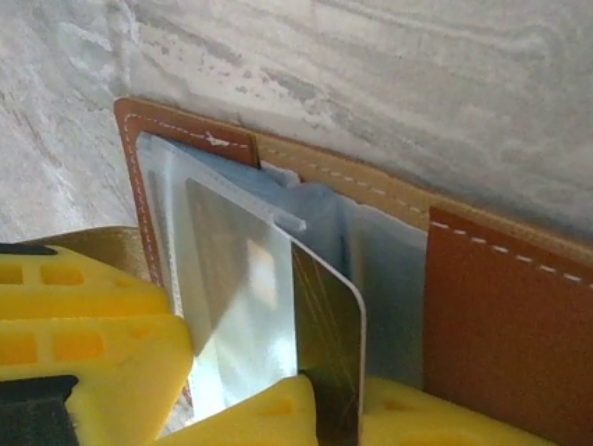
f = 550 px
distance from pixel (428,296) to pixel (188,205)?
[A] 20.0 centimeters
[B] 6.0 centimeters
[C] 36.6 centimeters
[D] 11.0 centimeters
B
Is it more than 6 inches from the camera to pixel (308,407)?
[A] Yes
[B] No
B
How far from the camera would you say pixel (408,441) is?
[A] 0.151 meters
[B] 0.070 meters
B
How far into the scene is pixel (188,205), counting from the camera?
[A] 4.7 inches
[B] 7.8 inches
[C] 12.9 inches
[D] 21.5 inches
A
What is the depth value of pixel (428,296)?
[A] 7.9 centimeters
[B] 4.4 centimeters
A
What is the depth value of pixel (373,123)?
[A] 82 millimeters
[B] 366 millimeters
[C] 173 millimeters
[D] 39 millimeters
A
